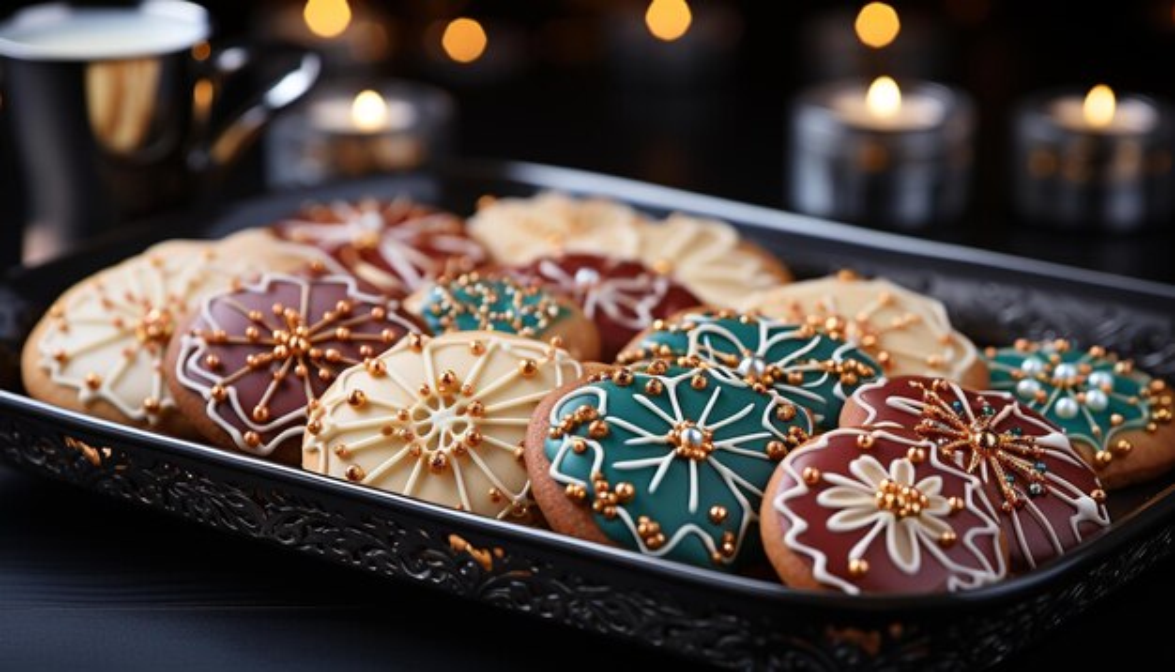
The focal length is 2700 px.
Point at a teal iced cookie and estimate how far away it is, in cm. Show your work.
Location: (663, 460)
Endpoints: (528, 460), (806, 438)
Span in pixels = sqrt((806 - 528)^2 + (460 - 438)^2) = 279 px
Actual span ≈ 6.4 cm
Depth = focal length * actual span / span in pixels = 2700 * 6.4 / 279 = 61.9 cm
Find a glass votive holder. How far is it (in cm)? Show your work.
Location: (359, 132)
Endpoints: (267, 152), (453, 111)
Span in pixels = sqrt((453 - 267)^2 + (152 - 111)^2) = 190 px
Actual span ≈ 6.9 cm
Depth = focal length * actual span / span in pixels = 2700 * 6.9 / 190 = 98.1 cm
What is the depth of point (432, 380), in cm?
65.8
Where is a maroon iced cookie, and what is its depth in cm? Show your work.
Location: (997, 458)
Endpoints: (871, 383), (1098, 530)
Span in pixels = sqrt((1098 - 871)^2 + (530 - 383)^2) = 270 px
Actual span ≈ 6.3 cm
Depth = focal length * actual span / span in pixels = 2700 * 6.3 / 270 = 63.0 cm
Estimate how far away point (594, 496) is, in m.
0.614
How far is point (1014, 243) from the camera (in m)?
0.962
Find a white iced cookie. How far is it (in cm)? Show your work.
Location: (141, 325)
Endpoints: (36, 397), (273, 239)
Span in pixels = sqrt((273 - 36)^2 + (397 - 239)^2) = 285 px
Actual span ≈ 7.6 cm
Depth = focal length * actual span / span in pixels = 2700 * 7.6 / 285 = 72.0 cm
